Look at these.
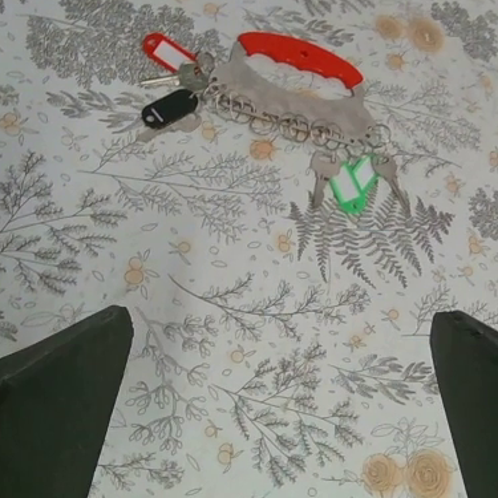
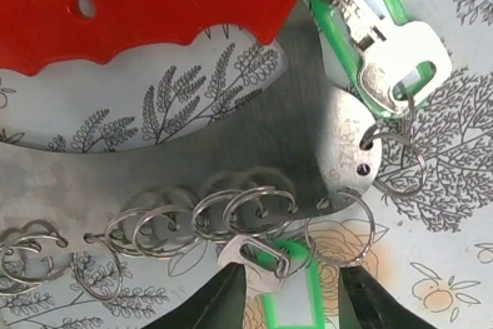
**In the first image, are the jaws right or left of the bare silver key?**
Left

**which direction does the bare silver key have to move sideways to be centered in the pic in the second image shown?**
Left

